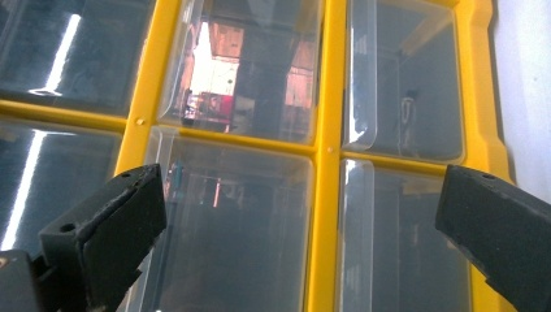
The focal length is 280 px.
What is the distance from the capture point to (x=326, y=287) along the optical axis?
0.136 metres

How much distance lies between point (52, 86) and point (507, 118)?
0.853 feet

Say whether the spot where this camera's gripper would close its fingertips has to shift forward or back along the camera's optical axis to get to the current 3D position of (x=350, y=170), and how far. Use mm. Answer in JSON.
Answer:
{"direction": "forward", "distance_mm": 35}

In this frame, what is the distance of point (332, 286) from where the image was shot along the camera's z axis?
0.448ft

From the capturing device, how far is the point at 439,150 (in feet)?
0.553

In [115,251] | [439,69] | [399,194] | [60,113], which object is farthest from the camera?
[439,69]

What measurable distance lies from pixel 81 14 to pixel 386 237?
205mm

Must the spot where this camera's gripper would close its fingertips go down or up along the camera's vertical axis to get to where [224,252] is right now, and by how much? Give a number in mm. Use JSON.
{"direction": "down", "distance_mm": 40}

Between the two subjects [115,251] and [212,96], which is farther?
[212,96]

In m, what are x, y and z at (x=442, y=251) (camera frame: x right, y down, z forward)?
(0.094, 0.054, 0.157)

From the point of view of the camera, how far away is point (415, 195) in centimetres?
16.1

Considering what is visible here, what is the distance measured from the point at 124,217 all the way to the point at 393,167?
13.8 centimetres

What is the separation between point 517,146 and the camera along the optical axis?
16.7cm

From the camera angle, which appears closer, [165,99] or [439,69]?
[165,99]

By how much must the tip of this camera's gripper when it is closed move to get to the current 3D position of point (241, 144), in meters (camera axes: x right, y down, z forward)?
(-0.028, -0.013, 0.036)

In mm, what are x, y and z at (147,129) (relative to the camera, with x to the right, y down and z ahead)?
(-62, -13, 137)

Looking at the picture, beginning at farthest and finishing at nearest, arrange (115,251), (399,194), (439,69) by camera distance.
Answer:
(439,69) > (399,194) > (115,251)

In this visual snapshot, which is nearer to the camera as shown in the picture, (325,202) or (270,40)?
(325,202)

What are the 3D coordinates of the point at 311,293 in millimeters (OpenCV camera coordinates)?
(17, 66, 135)

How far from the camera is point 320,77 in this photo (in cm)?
16.7

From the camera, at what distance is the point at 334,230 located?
14.3 centimetres

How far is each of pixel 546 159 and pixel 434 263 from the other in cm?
8.2

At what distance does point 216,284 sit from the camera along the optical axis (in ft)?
0.444

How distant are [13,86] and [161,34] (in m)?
0.075

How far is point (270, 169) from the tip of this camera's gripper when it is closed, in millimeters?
39

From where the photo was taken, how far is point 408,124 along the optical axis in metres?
0.168

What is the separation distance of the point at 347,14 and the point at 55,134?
173 millimetres
